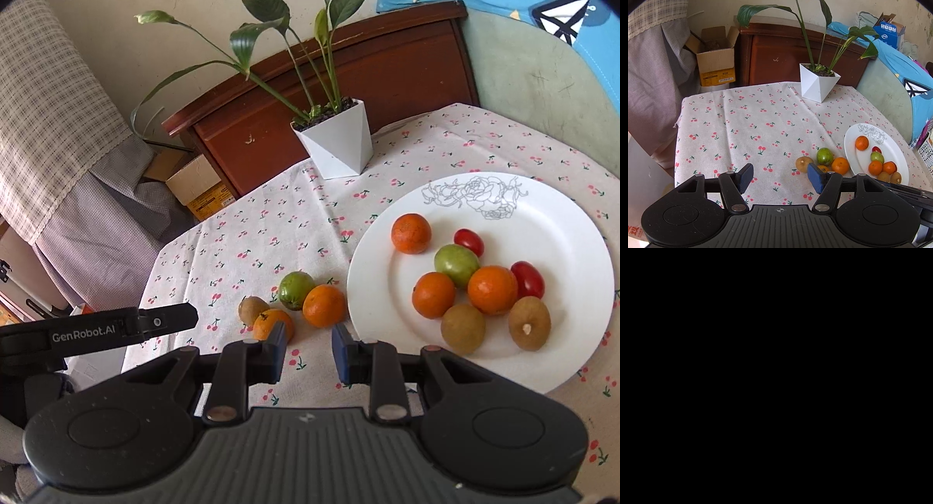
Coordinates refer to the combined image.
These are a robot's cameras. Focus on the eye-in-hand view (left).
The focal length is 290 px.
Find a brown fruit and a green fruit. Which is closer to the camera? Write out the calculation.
Brown fruit: pixel (249, 309), depth ≈ 23.4 cm
Green fruit: pixel (455, 261), depth ≈ 16.8 cm
Depths: 16.8 < 23.4
Closer: green fruit
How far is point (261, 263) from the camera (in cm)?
31.0
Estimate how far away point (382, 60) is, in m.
0.335
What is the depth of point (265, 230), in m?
0.357
